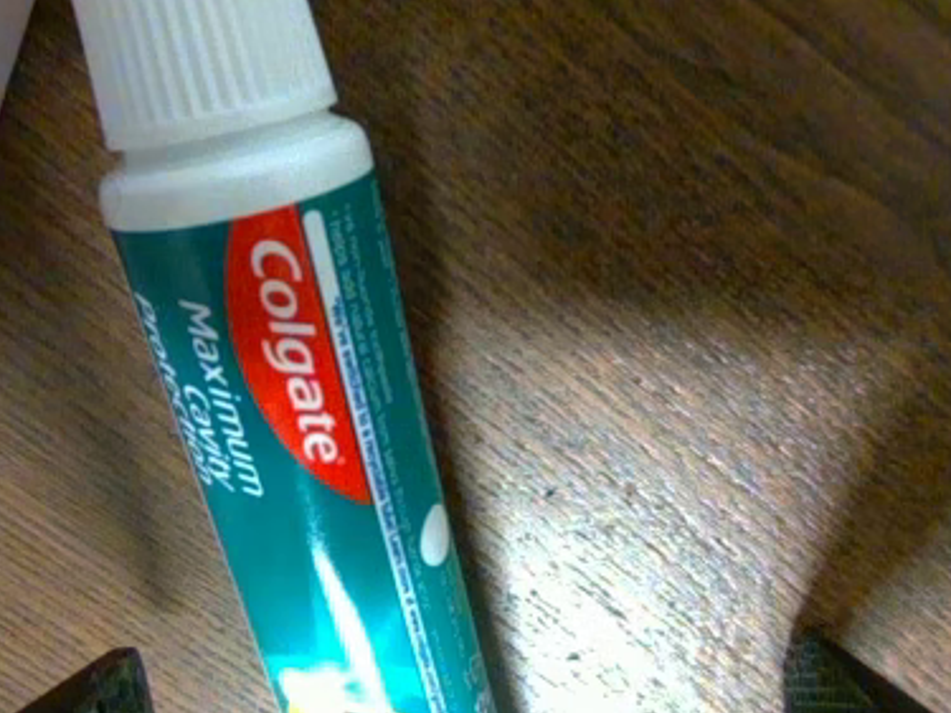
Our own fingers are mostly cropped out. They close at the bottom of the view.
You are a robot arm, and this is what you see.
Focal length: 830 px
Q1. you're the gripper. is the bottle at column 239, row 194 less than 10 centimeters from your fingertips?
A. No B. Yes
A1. B. Yes

